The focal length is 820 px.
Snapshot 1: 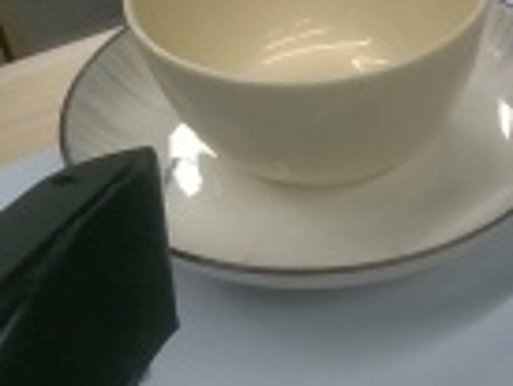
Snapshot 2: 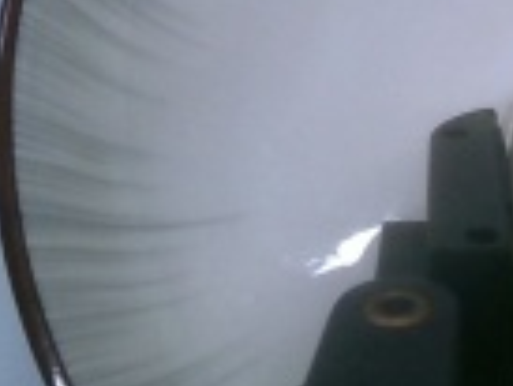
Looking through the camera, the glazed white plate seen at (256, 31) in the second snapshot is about 13.2 cm away.
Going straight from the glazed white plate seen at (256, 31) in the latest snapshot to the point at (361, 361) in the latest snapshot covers 7.9 cm.
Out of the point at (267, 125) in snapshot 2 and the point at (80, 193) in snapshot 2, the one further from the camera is the point at (267, 125) in snapshot 2.
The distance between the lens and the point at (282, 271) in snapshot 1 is 23.5 cm.
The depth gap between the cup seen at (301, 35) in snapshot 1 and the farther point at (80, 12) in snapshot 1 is 120.1 cm.
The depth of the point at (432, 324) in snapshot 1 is 24.9 cm.
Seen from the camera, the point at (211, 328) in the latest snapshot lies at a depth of 11.4 cm.
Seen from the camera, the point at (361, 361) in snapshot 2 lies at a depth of 6.3 cm.
